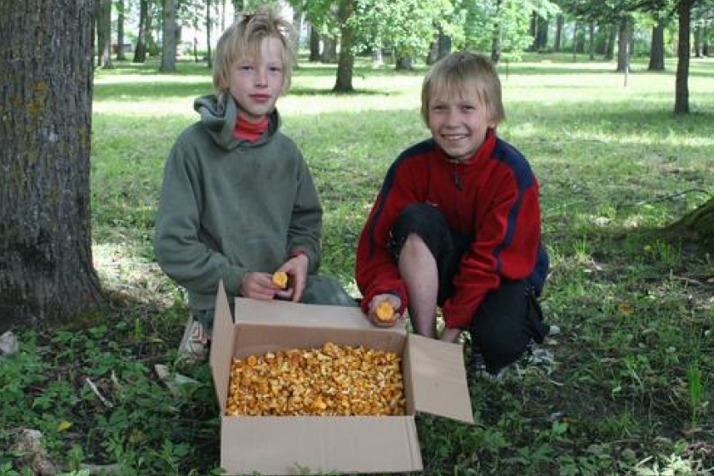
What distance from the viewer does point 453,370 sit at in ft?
8.27

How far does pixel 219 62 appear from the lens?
299 centimetres

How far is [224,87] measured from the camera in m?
3.02

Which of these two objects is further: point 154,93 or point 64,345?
point 154,93

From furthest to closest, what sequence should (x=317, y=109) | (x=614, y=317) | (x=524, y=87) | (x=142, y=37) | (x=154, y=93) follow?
(x=142, y=37)
(x=524, y=87)
(x=154, y=93)
(x=317, y=109)
(x=614, y=317)

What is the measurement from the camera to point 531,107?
15.6m

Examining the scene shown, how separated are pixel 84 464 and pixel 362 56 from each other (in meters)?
42.7

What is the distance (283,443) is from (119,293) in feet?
5.74

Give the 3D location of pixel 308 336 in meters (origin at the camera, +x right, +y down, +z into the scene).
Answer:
(-0.16, 0.33, 2.75)

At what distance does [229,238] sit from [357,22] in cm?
1545

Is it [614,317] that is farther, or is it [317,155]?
[317,155]

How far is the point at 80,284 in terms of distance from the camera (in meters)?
3.32

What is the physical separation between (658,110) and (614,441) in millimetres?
13210

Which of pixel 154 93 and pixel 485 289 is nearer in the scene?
pixel 485 289

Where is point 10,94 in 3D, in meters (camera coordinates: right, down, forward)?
(-1.31, -0.54, 3.02)

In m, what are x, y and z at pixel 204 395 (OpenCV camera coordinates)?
(-0.51, 0.52, 2.70)

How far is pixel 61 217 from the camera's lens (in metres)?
3.19

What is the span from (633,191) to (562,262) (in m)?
2.41

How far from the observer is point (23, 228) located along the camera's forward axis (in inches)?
123

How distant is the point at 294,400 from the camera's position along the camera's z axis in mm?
2474

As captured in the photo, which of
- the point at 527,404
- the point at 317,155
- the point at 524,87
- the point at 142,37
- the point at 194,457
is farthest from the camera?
the point at 142,37

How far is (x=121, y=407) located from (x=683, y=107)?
13049 millimetres

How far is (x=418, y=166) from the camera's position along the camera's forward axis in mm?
3134
